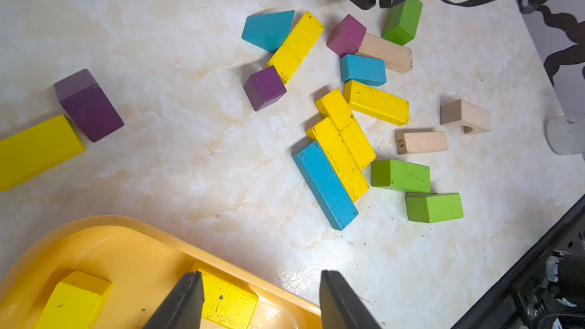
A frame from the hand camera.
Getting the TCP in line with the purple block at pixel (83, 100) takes 137 millimetres left and 27 millimetres up.
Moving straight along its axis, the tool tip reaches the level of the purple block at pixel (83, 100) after 130 millimetres.
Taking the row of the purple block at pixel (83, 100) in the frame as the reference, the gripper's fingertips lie below it.
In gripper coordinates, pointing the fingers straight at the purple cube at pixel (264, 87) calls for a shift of 6 millimetres right and 22 millimetres up.
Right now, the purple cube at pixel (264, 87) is 186 millimetres from the gripper tips.
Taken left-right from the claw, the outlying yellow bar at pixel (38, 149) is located 168 millimetres left.
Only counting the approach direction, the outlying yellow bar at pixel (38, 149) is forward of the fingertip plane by 108 millimetres.
